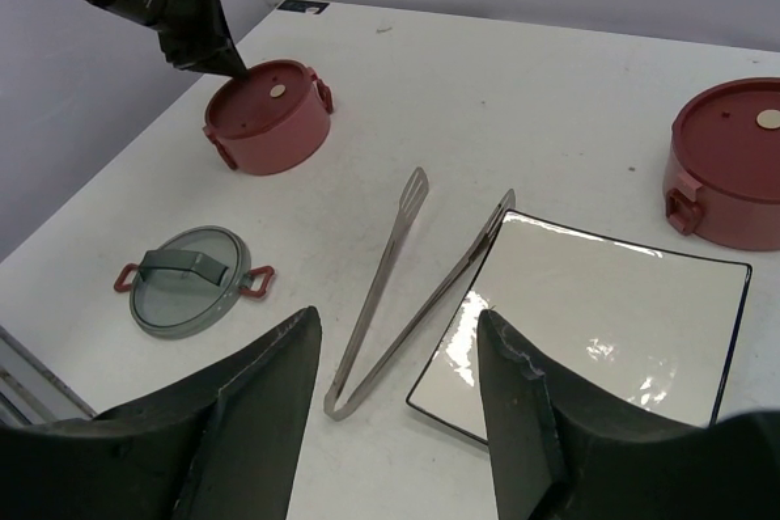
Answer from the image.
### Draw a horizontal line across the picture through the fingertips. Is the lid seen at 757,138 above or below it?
In the picture, the lid seen at 757,138 is above the fingertips.

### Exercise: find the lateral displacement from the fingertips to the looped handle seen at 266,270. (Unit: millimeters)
Just about 162 millimeters to the left.

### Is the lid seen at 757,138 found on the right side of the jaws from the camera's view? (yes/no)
yes

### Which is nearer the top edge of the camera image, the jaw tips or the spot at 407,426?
The jaw tips are closer to the top edge than the spot at 407,426.

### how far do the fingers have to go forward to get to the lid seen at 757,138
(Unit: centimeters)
27.6 centimeters ahead.

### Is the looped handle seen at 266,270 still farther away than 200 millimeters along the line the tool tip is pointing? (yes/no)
yes

